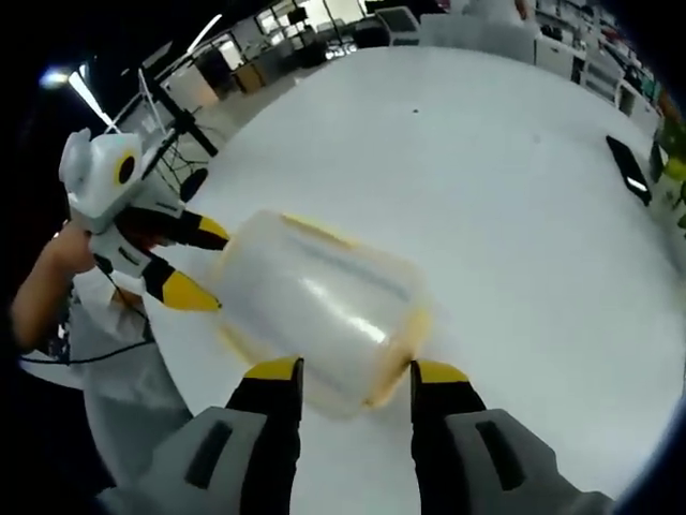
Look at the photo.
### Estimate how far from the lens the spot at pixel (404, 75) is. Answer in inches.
15.7

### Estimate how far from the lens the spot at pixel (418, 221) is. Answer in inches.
8.8

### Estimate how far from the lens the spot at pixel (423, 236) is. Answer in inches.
8.4

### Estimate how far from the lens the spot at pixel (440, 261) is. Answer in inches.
7.8

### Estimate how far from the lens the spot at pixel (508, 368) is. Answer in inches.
5.5

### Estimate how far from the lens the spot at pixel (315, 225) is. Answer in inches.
10.2

